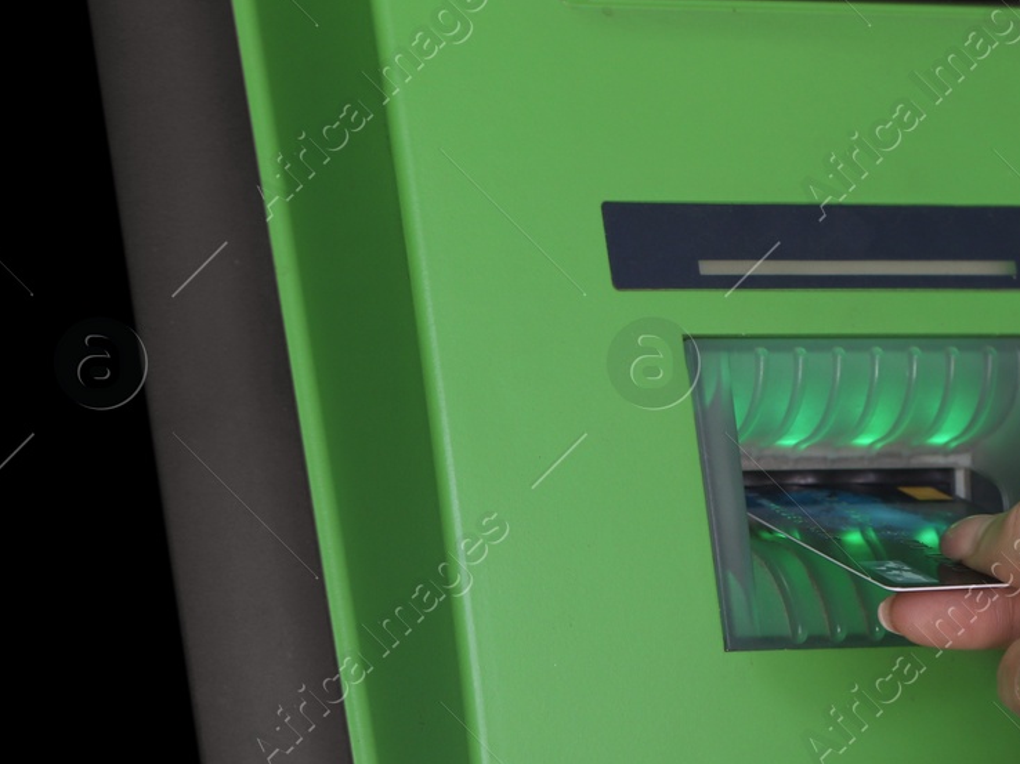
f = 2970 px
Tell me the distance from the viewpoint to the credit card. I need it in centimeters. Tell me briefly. Roughly 65.9 centimeters from the viewpoint.
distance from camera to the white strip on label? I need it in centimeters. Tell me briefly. It's about 67.1 centimeters away.
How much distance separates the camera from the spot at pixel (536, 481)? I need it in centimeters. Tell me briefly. Estimated at 64.2 centimeters.
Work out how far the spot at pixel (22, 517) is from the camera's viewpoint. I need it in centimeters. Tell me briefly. That's 67.1 centimeters.
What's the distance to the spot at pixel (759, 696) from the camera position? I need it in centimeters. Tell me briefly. Around 64.7 centimeters.
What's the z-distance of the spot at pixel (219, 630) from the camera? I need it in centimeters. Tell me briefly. The spot at pixel (219, 630) sits about 67.7 centimeters away.
